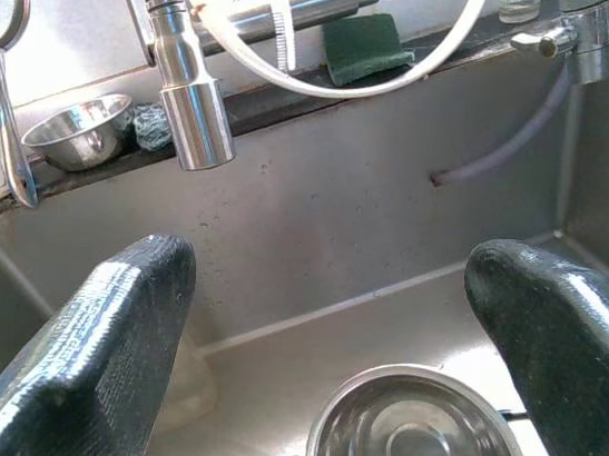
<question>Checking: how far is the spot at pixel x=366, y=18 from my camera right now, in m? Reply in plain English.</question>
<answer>Roughly 0.358 metres from the viewpoint.</answer>
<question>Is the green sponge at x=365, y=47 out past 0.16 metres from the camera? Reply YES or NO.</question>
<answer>YES.</answer>
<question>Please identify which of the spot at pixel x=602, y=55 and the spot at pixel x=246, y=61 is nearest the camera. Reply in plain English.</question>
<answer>It's the spot at pixel x=602, y=55.</answer>
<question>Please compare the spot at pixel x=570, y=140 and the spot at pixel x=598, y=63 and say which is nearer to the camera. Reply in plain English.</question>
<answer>The closer one is the spot at pixel x=598, y=63.</answer>
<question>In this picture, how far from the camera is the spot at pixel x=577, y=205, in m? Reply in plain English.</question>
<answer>Somewhere near 0.432 metres.</answer>
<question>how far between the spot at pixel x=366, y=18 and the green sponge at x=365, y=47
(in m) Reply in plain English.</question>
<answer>That's roughly 0.023 metres.</answer>
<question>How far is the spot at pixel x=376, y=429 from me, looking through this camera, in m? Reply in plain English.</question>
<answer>Around 0.337 metres.</answer>
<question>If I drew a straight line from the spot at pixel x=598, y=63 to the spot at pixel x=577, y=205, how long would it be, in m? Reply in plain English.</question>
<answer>They're about 0.231 metres apart.</answer>
